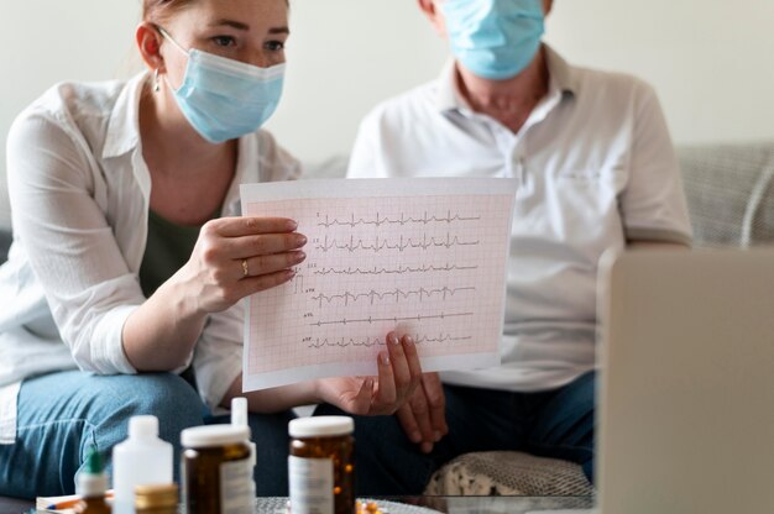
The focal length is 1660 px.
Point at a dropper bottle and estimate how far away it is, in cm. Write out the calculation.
Pixel: (242, 421)
Opposite edges: (238, 397), (254, 497)
Span in the image = sqrt((254 - 238)^2 + (497 - 397)^2) = 101 px
Physical span: about 9.5 cm
Distance from the camera = focal length * physical span / span in the image = 1660 * 9.5 / 101 = 156.1 cm
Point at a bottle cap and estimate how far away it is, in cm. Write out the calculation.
Pixel: (320, 426)
Opposite edges: (288, 428), (354, 424)
Span in the image = sqrt((354 - 288)^2 + (428 - 424)^2) = 66 px
Physical span: about 5.8 cm
Distance from the camera = focal length * physical span / span in the image = 1660 * 5.8 / 66 = 145.9 cm
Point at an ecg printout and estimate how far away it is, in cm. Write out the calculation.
Pixel: (382, 274)
Opposite edges: (246, 319), (508, 235)
Span in the image = sqrt((508 - 246)^2 + (319 - 235)^2) = 275 px
Physical span: about 29.1 cm
Distance from the camera = focal length * physical span / span in the image = 1660 * 29.1 / 275 = 175.7 cm
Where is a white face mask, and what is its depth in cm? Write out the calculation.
Pixel: (226, 94)
Opposite edges: (183, 83), (276, 108)
Span in the image = sqrt((276 - 183)^2 + (108 - 83)^2) = 96 px
Physical span: about 11.8 cm
Distance from the camera = focal length * physical span / span in the image = 1660 * 11.8 / 96 = 204.0 cm
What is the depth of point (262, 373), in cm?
170.8
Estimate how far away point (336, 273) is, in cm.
173.6
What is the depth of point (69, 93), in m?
2.05
